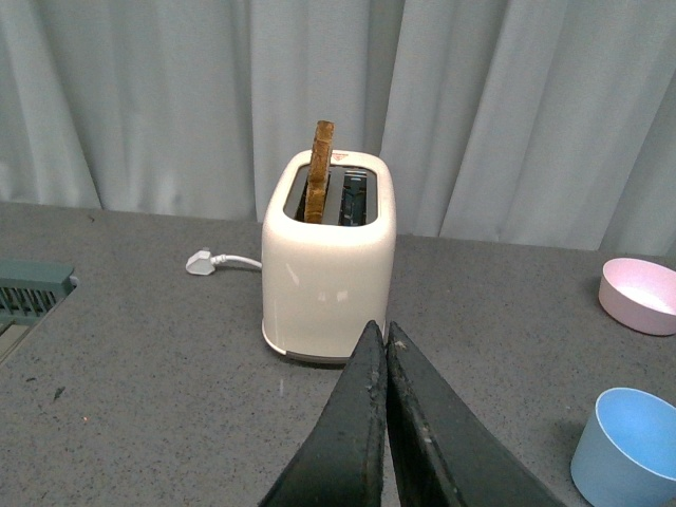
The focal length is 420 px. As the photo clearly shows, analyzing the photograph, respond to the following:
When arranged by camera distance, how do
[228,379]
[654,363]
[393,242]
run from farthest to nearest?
[654,363]
[228,379]
[393,242]

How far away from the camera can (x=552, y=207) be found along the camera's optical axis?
65.4 centimetres

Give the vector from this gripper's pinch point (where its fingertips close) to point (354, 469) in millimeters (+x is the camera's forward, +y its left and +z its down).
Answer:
(-43, 8, 11)

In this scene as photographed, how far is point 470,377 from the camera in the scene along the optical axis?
1.501ft

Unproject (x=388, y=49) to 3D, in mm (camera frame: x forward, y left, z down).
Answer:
(568, -69, -285)

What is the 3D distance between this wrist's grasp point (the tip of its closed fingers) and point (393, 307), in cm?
45.1

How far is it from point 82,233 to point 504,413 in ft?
2.116

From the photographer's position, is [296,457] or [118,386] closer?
[296,457]

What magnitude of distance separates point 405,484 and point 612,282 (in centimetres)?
62.8

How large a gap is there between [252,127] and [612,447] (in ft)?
1.870

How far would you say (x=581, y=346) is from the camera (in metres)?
0.504

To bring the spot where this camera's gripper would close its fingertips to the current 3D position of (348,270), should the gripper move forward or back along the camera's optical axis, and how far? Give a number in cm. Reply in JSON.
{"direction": "forward", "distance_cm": 28.0}

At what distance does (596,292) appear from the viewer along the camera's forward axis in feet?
1.972

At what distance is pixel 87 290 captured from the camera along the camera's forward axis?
1.781ft

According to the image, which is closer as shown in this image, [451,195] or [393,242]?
[393,242]

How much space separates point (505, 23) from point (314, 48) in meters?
0.241

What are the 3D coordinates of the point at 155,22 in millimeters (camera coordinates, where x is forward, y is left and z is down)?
(560, 243, -318)

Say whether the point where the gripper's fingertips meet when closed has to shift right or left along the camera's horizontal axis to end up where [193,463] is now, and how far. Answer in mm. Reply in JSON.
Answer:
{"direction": "left", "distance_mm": 133}

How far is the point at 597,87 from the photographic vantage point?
21.82 inches

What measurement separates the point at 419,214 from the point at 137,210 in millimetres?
484

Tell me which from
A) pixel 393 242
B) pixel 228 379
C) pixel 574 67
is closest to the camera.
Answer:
pixel 393 242

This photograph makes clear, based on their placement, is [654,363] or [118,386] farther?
[654,363]

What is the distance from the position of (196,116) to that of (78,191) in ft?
0.855

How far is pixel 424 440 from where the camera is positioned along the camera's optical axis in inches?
2.63

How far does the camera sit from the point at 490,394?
43.9cm

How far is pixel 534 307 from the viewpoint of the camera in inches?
22.17

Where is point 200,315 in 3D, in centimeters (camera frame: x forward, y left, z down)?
(51.3, 16.7, 6.8)
